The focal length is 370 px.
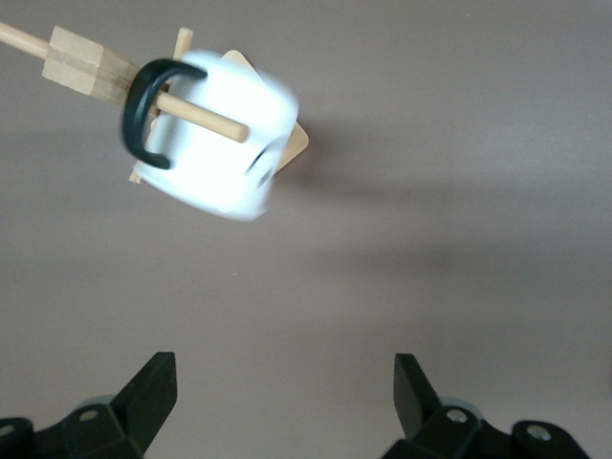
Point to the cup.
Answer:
[224, 143]

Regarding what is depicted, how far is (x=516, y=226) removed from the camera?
52.3cm

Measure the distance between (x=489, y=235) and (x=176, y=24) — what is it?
517mm

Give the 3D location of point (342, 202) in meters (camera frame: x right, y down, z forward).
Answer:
(0.047, -0.044, 0.522)

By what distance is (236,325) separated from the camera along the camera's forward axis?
0.555 meters

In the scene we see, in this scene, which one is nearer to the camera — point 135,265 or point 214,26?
point 214,26

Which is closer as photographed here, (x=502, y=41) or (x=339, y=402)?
(x=502, y=41)

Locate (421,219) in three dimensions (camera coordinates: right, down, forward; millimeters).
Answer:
(159, -20, 524)

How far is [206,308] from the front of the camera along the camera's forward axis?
0.551m

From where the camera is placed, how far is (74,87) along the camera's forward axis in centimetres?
18.5

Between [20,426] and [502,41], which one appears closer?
[20,426]

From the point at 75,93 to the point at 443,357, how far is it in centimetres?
64.9

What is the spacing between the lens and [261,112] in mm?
232

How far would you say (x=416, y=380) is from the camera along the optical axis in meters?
0.126

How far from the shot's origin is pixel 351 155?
1.677ft

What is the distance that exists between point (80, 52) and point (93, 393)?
56.9 centimetres

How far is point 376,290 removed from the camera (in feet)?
1.777

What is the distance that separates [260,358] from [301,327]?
0.080 metres
